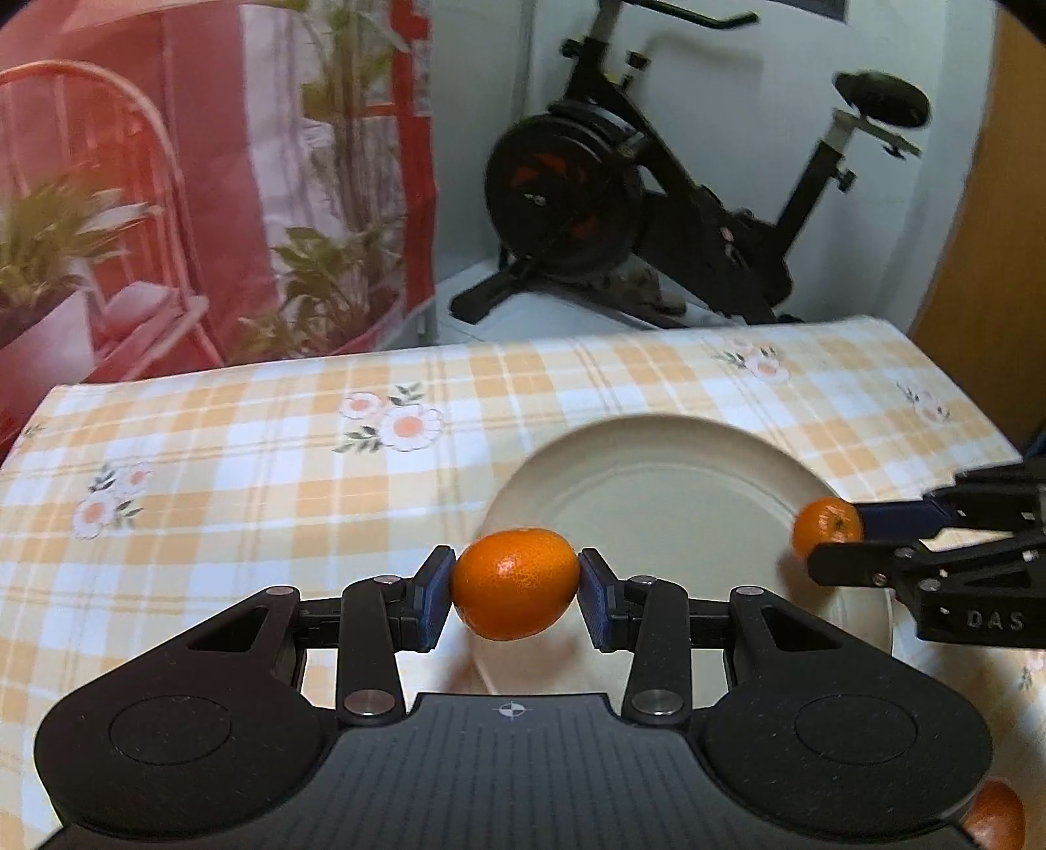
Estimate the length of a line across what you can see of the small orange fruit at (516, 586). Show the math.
Actual span ≈ 3.1 cm
Edge pixels: (500, 531), (531, 635)
Span in pixels = √((531 - 500)² + (635 - 531)²) = 109 px
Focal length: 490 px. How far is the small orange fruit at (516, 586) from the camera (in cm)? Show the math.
Depth = focal length · actual span / span in pixels = 490 · 3.1 / 109 = 13.9 cm
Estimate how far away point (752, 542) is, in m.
0.219
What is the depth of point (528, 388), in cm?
30.8
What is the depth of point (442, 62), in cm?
95.6
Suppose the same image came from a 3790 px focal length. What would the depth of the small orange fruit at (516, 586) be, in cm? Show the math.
Depth = focal length · actual span / span in pixels = 3790 · 3.1 / 109 = 107.8 cm
